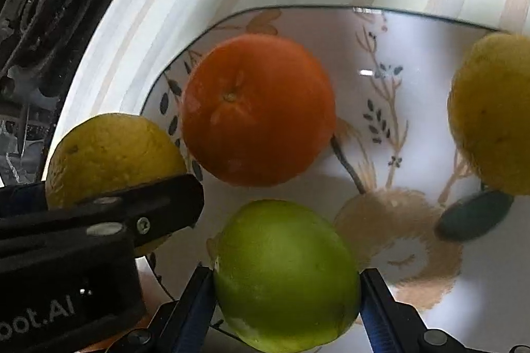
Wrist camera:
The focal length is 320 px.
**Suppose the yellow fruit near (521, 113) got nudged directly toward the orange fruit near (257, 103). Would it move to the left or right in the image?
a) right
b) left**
b

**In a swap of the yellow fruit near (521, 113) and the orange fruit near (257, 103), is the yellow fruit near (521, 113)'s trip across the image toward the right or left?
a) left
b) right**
a

